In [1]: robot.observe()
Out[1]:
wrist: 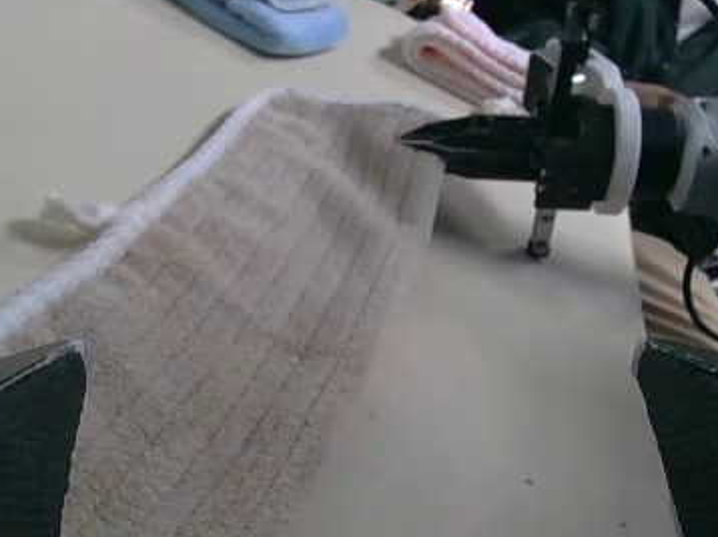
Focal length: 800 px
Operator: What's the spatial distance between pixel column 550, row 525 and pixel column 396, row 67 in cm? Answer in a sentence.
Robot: They're about 48.3 centimeters apart.
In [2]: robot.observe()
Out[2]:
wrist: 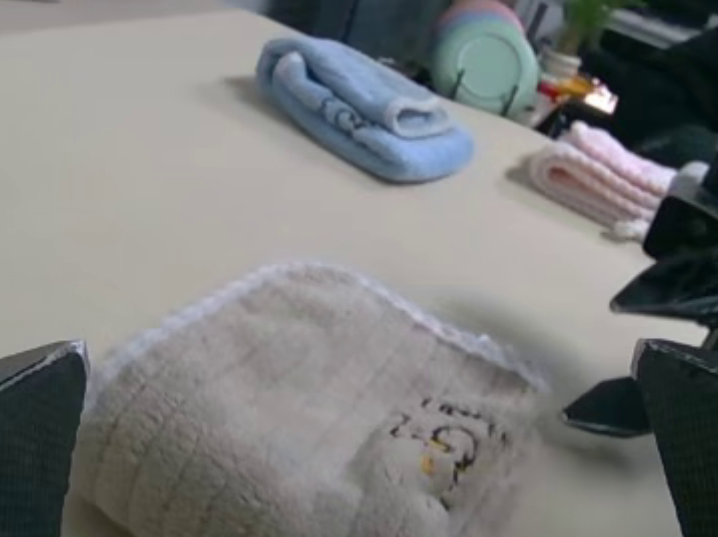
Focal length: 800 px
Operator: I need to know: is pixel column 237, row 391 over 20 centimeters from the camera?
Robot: yes
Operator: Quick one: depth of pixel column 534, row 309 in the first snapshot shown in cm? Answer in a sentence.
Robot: It's 39.5 centimeters away.
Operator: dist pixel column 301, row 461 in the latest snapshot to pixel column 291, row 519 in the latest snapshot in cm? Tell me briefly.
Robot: Just about 2.2 centimeters.
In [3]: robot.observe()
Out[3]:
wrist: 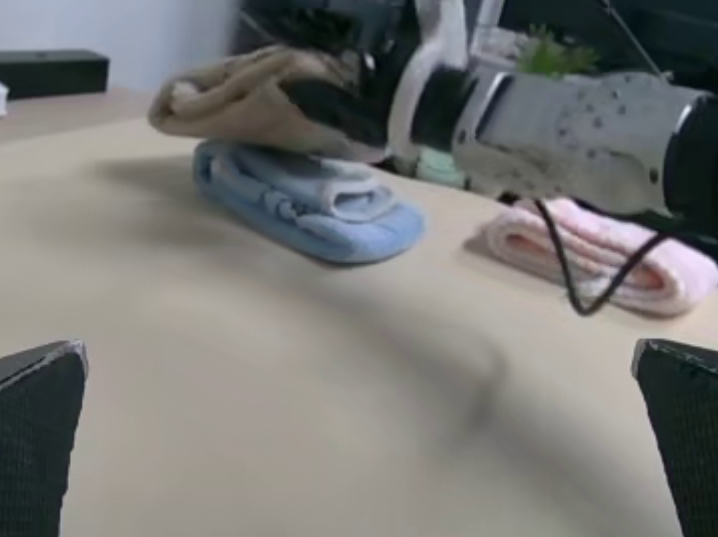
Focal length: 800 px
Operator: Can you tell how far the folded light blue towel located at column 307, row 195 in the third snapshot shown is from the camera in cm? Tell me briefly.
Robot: 56.8 centimeters or so.
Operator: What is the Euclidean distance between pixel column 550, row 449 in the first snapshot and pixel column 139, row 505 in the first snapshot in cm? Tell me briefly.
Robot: 16.6 centimeters or so.
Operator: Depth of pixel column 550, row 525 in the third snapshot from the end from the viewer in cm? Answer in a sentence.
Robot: Pixel column 550, row 525 in the third snapshot from the end sits about 26.6 centimeters away.
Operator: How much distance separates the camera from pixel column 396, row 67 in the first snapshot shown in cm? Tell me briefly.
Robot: 67.4 centimeters or so.
